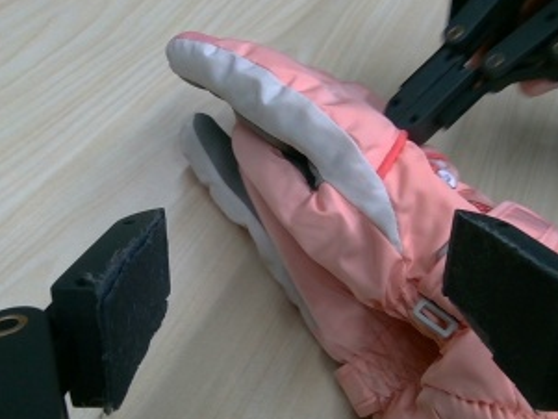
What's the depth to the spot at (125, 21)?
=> approx. 27.0 centimetres
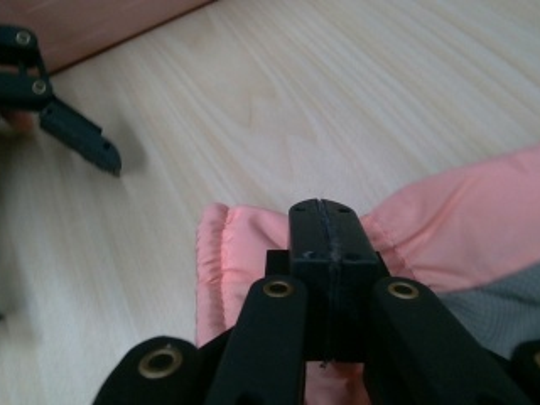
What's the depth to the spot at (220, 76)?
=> approx. 21.7 centimetres
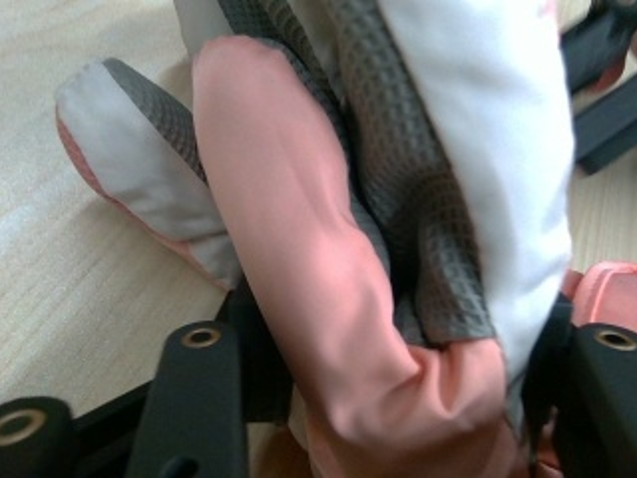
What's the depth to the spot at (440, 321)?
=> approx. 6.6 centimetres
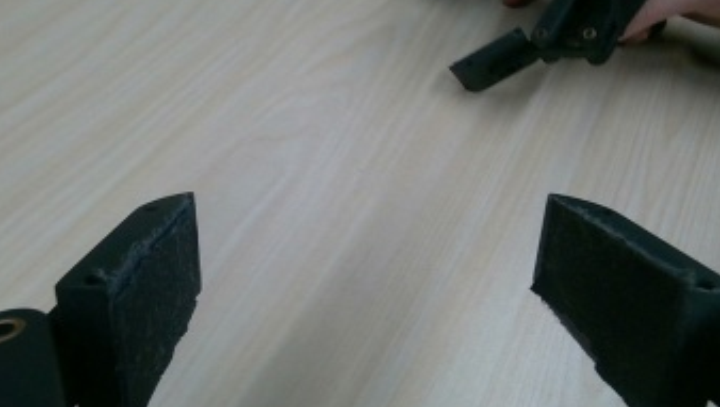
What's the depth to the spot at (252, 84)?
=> approx. 25.1 centimetres
